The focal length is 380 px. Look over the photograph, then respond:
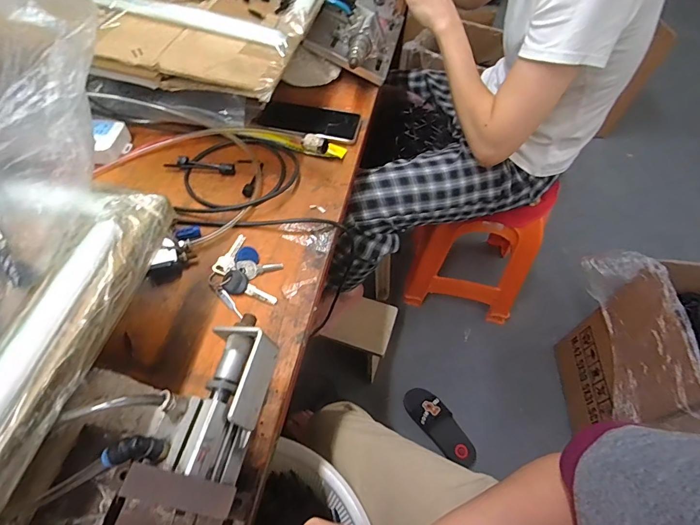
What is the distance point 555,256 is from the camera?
4.440 feet

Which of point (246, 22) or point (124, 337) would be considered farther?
point (246, 22)

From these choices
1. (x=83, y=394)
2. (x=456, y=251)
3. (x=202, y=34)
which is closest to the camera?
(x=83, y=394)

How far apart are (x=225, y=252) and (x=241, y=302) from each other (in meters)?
0.077

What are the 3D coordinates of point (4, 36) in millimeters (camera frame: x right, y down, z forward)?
(-285, -186, 315)

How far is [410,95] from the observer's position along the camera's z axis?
1.015 meters

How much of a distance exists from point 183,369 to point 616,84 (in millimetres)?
763

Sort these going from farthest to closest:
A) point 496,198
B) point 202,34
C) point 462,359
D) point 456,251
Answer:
point 456,251 > point 462,359 > point 496,198 > point 202,34

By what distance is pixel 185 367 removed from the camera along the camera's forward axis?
0.398 meters

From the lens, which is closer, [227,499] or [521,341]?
[227,499]

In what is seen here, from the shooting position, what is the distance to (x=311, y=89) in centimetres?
69.7

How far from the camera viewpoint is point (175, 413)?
283 millimetres

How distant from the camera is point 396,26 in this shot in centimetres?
82.8

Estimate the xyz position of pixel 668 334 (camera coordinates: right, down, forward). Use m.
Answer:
(0.623, 0.142, 0.745)

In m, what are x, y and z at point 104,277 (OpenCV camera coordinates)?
(-0.187, 0.011, 0.290)

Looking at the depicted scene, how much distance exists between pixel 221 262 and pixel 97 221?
159 mm

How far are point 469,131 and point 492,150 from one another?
5.1 cm

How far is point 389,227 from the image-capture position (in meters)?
0.697

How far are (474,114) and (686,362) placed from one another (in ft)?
1.990

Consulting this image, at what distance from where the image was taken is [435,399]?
3.468ft

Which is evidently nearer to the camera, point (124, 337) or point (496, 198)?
point (124, 337)

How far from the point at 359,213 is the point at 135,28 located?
413mm

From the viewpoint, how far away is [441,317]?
48.30 inches
